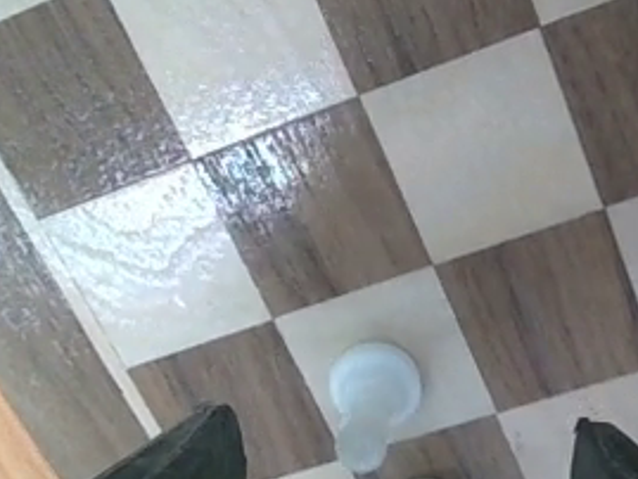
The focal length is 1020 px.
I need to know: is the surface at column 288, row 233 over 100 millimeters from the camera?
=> Yes.
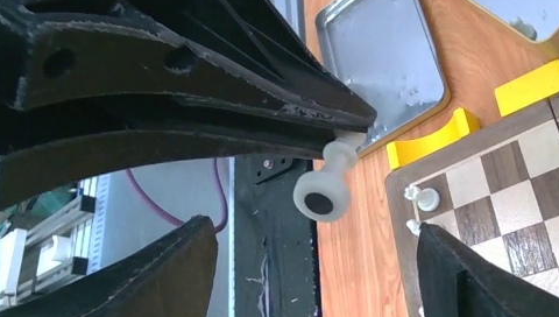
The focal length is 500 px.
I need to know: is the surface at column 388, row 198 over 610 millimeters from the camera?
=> No.
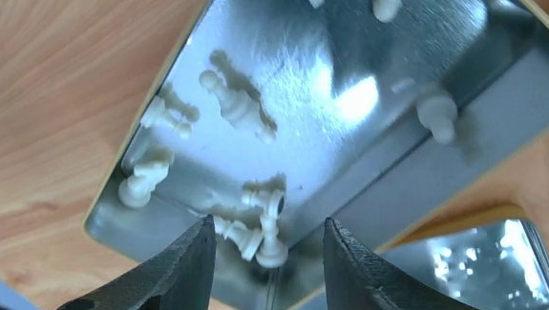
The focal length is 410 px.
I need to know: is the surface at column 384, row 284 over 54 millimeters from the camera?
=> Yes.
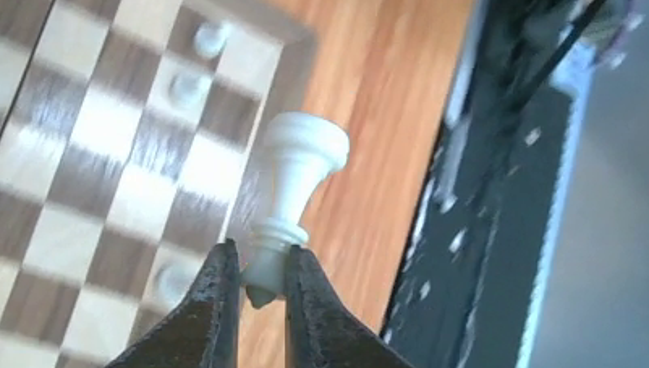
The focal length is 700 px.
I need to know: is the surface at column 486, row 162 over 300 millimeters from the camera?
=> Yes.
